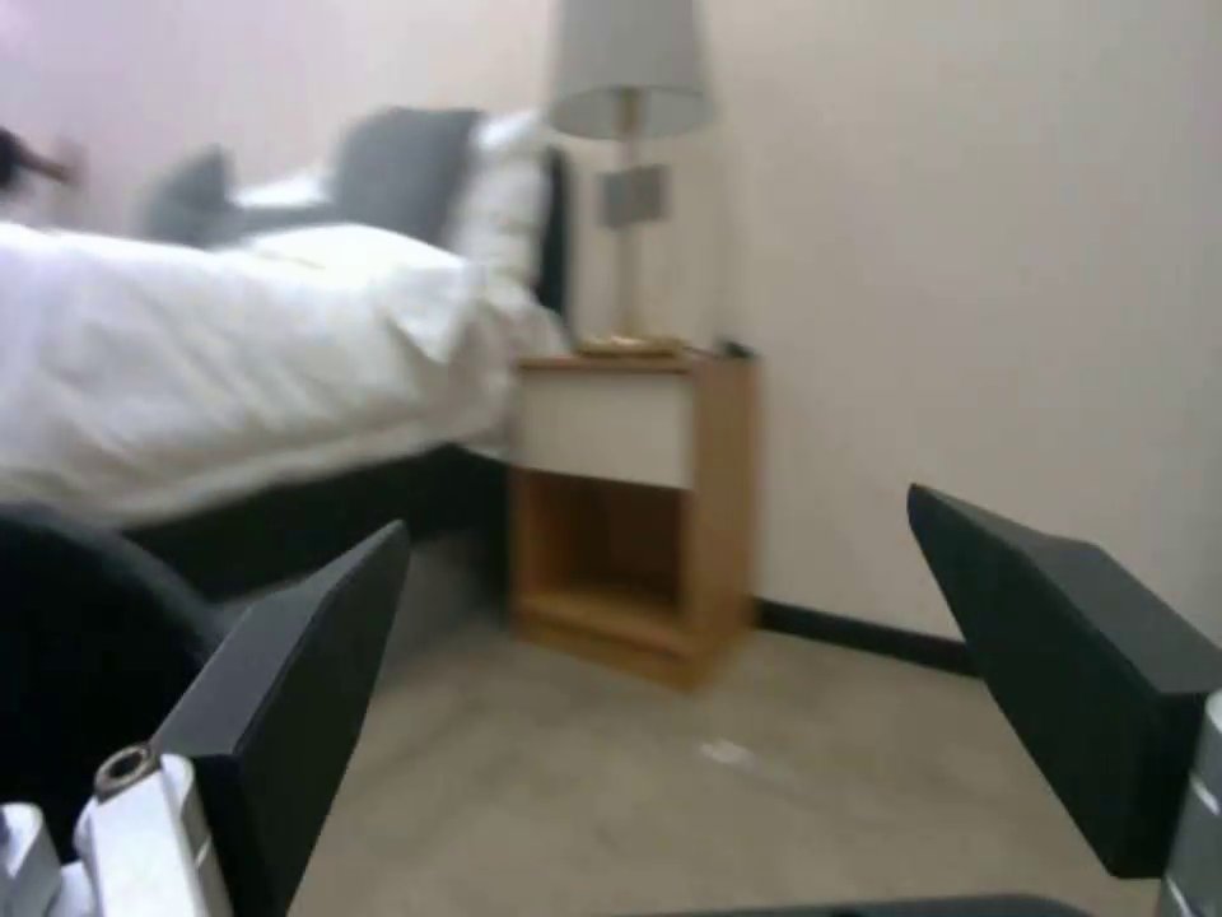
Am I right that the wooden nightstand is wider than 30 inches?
no
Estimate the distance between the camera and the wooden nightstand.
about 43.2 inches
